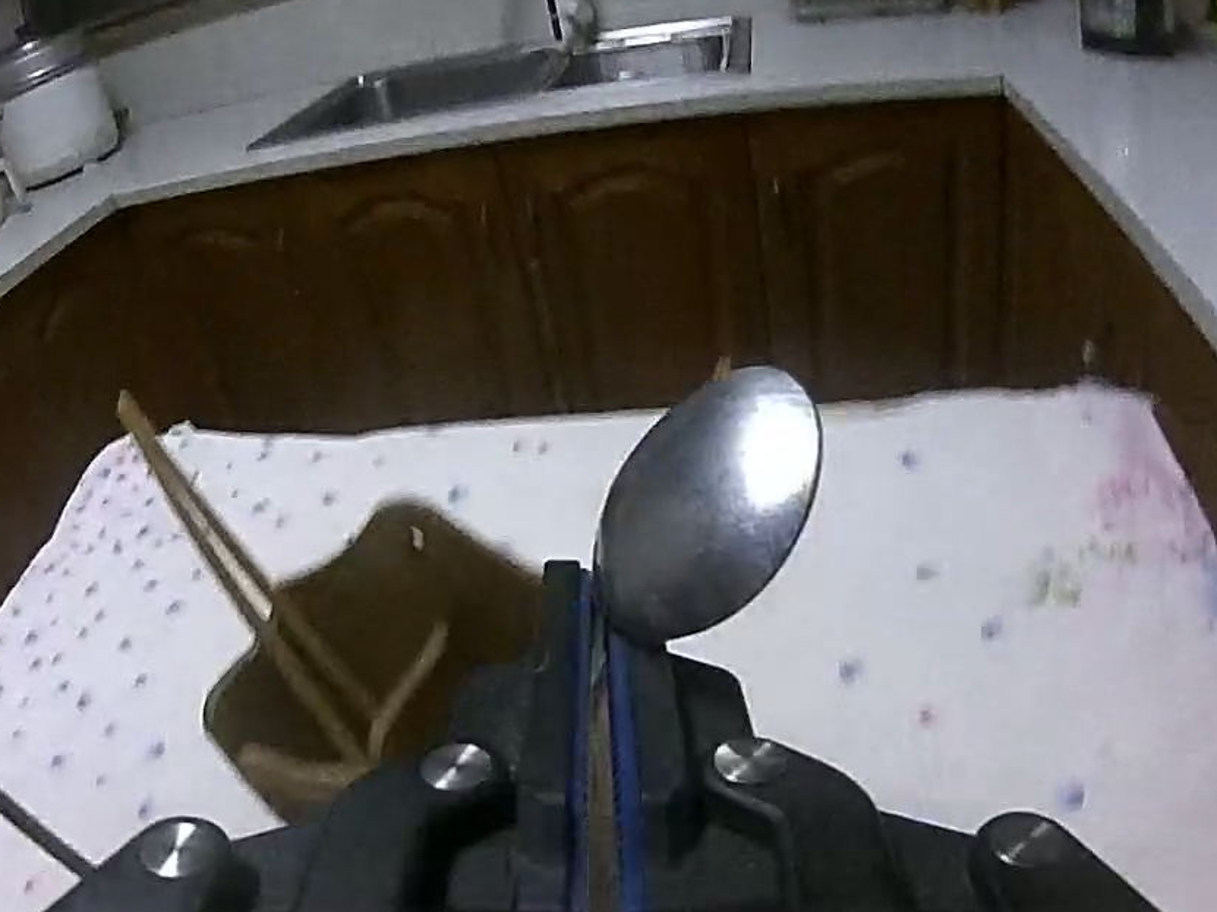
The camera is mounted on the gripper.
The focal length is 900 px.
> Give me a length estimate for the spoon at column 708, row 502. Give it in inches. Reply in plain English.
Tip to tip, the spoon at column 708, row 502 measures about 1.4 inches.
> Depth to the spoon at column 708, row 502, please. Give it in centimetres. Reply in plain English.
Measured from the camera, the spoon at column 708, row 502 is 9.9 centimetres away.
